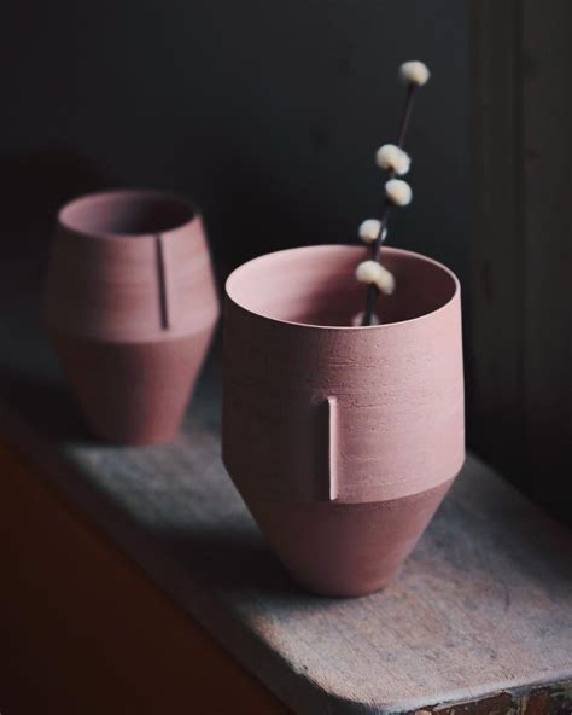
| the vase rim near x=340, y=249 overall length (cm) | 10.1 |
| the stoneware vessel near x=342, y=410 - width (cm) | 10.0 |
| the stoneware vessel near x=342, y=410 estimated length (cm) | 14.7 |
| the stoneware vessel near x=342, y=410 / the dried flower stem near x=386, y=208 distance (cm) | 9.6 |
